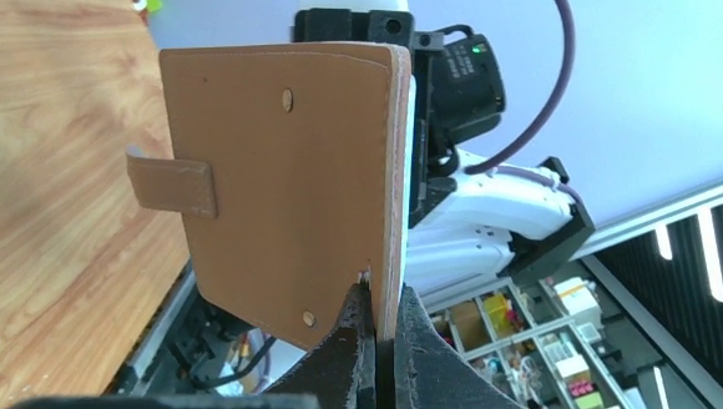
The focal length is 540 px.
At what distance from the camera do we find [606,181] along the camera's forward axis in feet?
2.769

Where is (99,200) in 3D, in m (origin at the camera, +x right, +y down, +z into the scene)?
(-0.218, -0.003, 0.460)

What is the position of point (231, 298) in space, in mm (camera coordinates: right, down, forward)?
(-47, 34, 196)

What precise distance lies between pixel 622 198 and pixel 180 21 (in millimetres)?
721

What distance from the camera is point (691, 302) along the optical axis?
4.389m

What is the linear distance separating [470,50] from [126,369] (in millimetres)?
339

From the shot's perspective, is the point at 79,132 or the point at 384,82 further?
the point at 79,132

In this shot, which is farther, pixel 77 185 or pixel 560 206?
pixel 560 206

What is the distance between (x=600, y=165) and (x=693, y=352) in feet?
15.070

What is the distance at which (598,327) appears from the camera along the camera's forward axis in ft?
15.859

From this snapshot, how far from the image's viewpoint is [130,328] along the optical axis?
1.407ft

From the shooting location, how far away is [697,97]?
79.8 centimetres

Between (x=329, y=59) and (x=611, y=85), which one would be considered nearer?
(x=329, y=59)

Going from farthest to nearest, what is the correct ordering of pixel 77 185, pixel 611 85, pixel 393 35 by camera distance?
pixel 611 85 → pixel 77 185 → pixel 393 35

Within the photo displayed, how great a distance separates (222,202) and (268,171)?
31 millimetres

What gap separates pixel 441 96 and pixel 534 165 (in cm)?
53.3

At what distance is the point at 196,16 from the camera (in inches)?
30.05

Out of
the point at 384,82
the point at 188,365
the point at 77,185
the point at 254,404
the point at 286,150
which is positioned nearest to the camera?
the point at 254,404

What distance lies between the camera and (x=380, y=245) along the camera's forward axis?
0.126m

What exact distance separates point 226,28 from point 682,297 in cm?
487.8

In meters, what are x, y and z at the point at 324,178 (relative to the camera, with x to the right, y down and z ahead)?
(-0.009, -0.007, 0.144)

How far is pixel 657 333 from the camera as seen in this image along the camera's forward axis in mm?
4709

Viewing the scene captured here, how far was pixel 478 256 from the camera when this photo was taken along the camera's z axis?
0.566m
